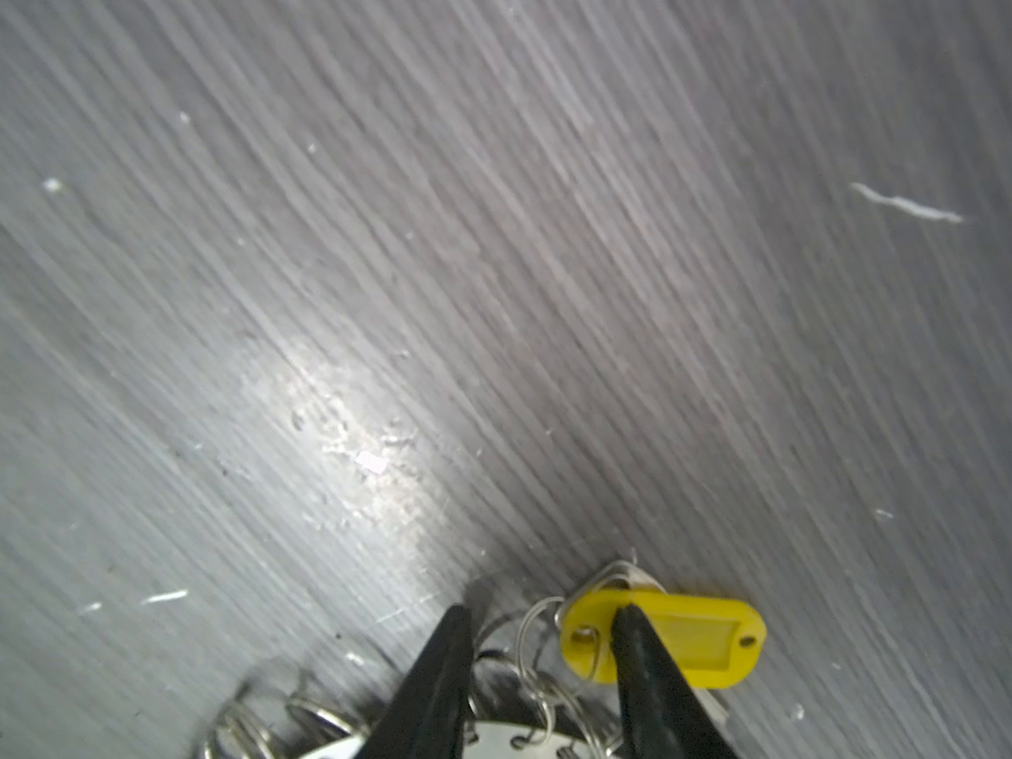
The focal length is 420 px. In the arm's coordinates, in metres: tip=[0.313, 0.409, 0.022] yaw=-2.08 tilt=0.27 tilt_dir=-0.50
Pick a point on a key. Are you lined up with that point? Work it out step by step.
Key: pixel (694, 641)
Where the gripper would land: (540, 609)
Error right in the image ≈ 0.036 m
Error up in the image ≈ -0.007 m
Image right, in the arm's axes = (cos(yaw), sin(yaw)) = (cos(-2.08), sin(-2.08)) = (-0.487, -0.873)
Image up, in the arm's axes = (-sin(yaw), cos(yaw)) = (0.873, -0.487)
Move = error right · image right + error up · image up = 0.036 · (-0.487, -0.873) + (-0.007) · (0.873, -0.487) = (-0.024, -0.028) m
Goal = tip + move = (0.313, 0.409) + (-0.024, -0.028) = (0.289, 0.381) m
Length of the move = √((-0.024)² + (-0.028)²) = 0.037 m
Lined up (within 0.02 m)? 0.037 ≥ 0.02, so no
